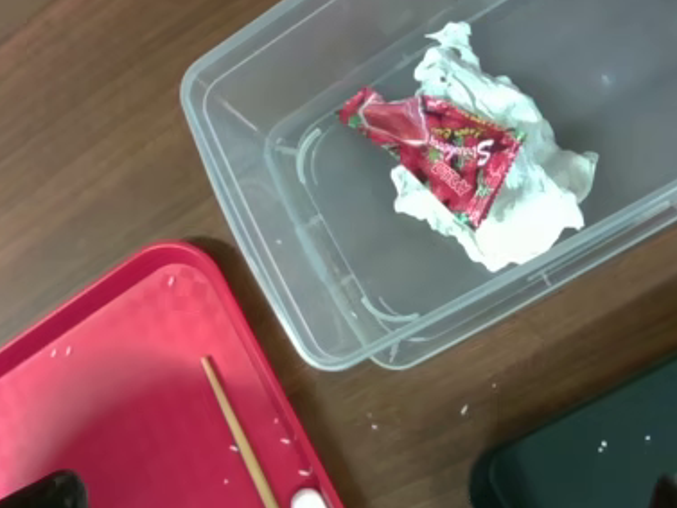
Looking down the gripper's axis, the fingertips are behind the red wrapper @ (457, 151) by 257 mm.
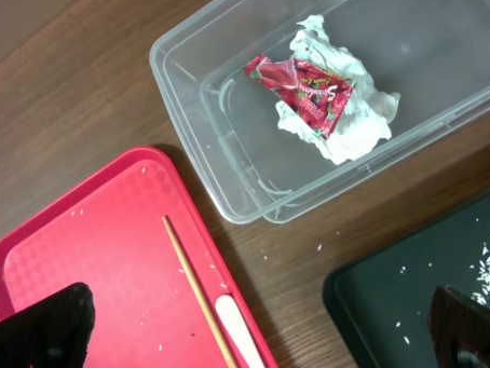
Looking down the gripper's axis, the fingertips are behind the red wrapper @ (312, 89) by 261 mm.
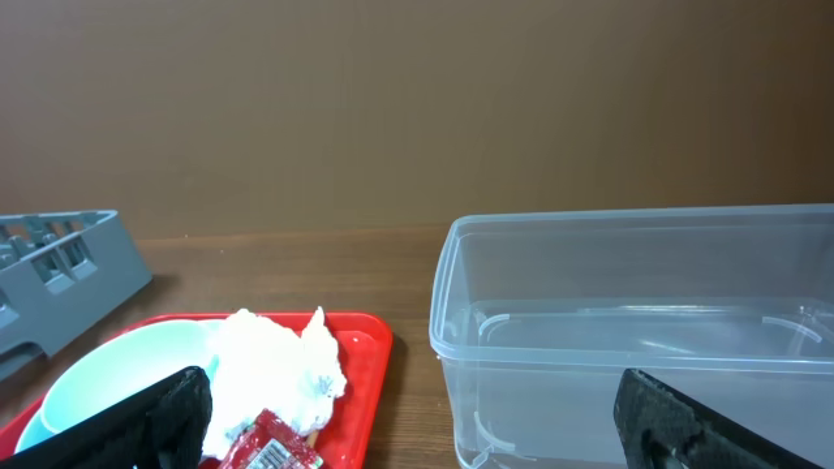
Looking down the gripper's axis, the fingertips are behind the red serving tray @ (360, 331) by 262 mm.
